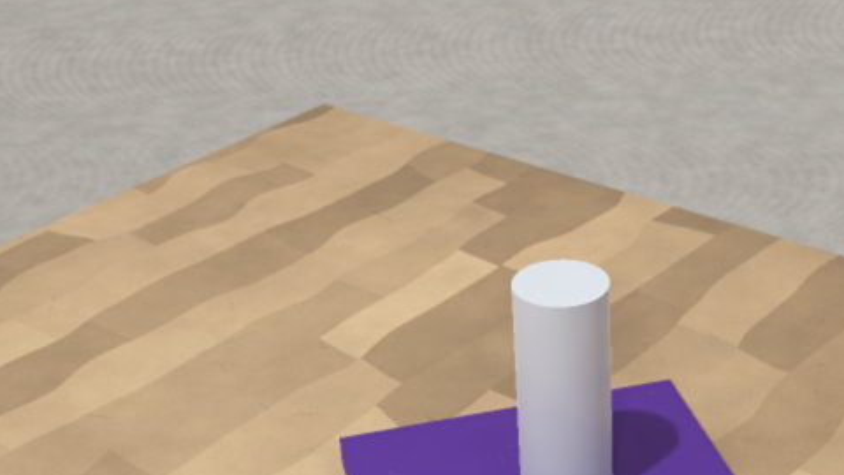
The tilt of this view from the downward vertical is 63°.
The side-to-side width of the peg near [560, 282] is 0.026 m.
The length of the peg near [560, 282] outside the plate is 0.065 m.
